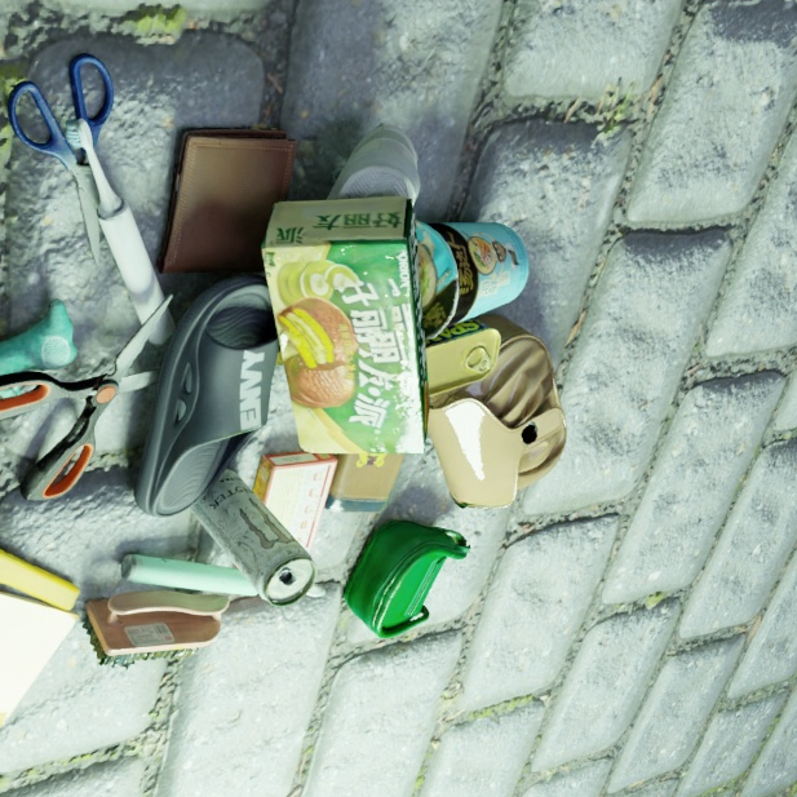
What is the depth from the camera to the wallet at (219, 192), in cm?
96.6
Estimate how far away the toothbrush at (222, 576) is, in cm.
117.6
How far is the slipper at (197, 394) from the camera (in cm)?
102.3
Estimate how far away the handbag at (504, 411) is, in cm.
122.7
